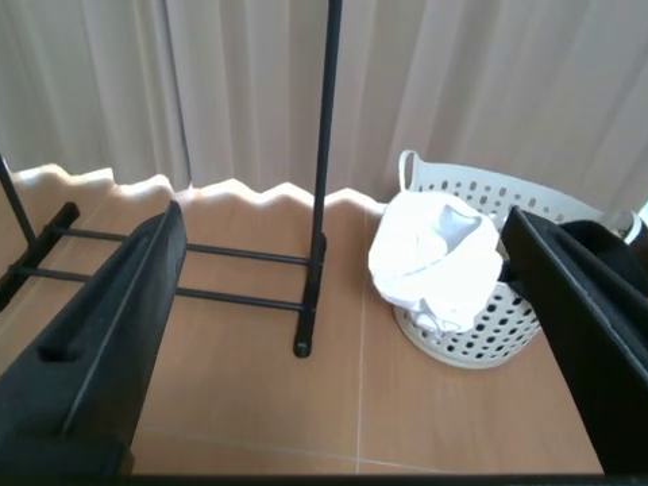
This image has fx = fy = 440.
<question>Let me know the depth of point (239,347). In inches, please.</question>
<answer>Roughly 39.8 in.</answer>
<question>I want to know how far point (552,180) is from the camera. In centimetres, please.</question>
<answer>Roughly 130.5 cm.</answer>
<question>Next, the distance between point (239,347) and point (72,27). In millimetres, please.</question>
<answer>Roughly 931 mm.</answer>
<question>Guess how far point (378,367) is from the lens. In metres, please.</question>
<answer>Roughly 1.000 m.</answer>
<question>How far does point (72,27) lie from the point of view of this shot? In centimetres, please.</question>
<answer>Roughly 112.1 cm.</answer>
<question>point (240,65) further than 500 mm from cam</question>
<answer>Yep.</answer>
